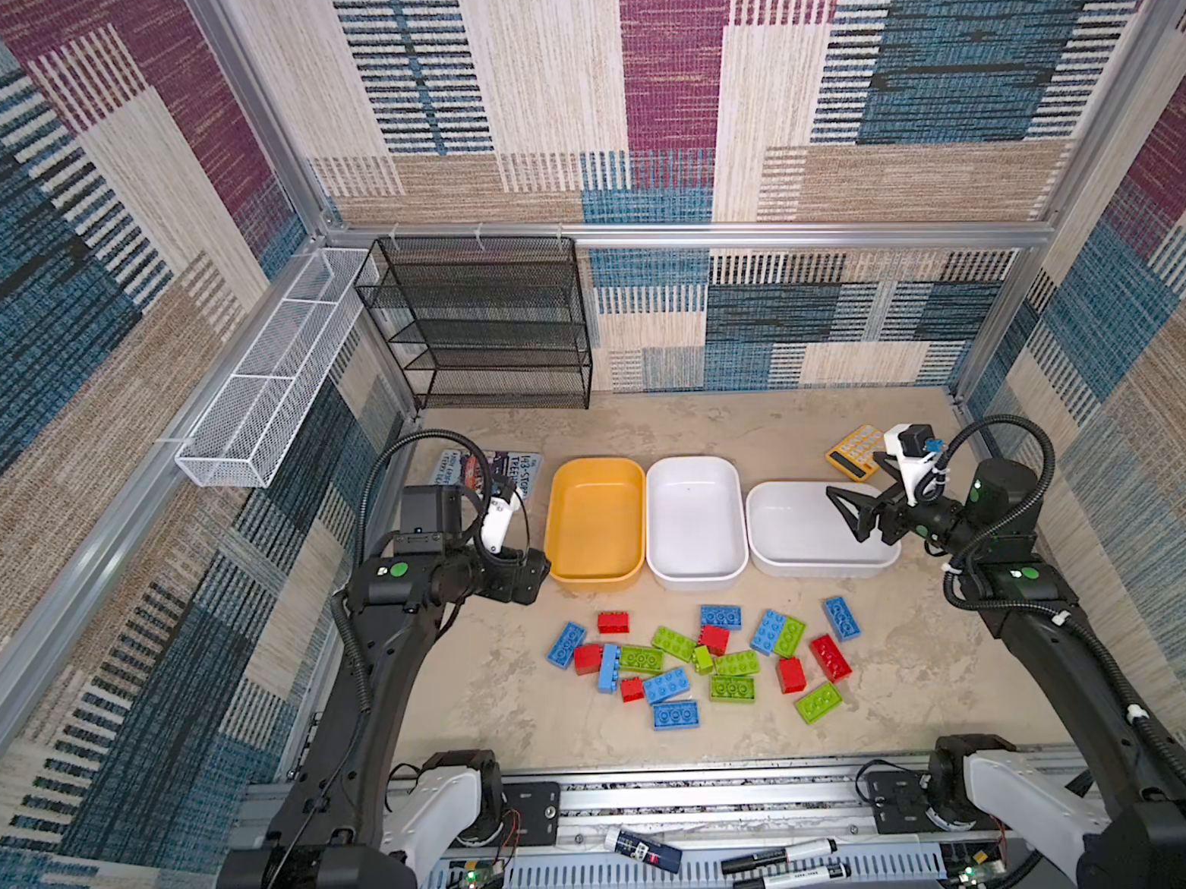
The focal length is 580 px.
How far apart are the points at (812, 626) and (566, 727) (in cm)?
39.8
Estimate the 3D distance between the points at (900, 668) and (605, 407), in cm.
73.3
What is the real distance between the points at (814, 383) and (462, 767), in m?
0.989
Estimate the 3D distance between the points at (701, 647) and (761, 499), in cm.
28.1
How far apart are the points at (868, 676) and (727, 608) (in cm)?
23.0
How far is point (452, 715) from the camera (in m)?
0.830
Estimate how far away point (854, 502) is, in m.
0.703
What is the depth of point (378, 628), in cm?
49.1
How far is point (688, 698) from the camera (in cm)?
83.8
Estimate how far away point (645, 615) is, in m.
0.915
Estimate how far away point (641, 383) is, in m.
1.259
